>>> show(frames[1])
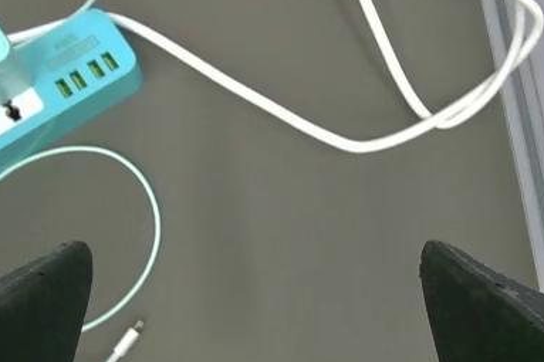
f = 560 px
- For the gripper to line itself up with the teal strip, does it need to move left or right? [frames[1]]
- left
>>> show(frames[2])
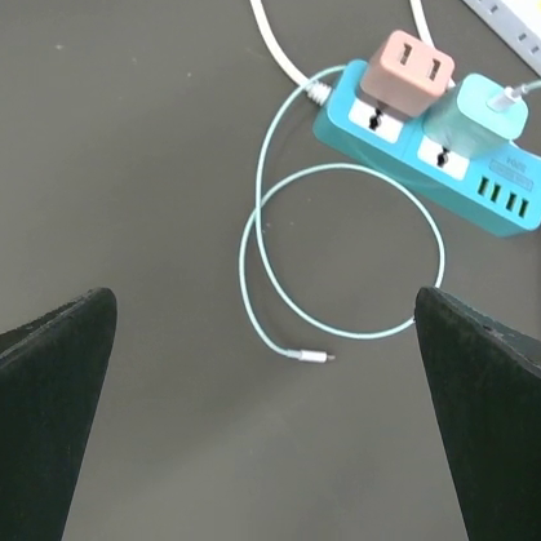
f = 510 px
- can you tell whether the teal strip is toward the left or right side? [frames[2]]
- right
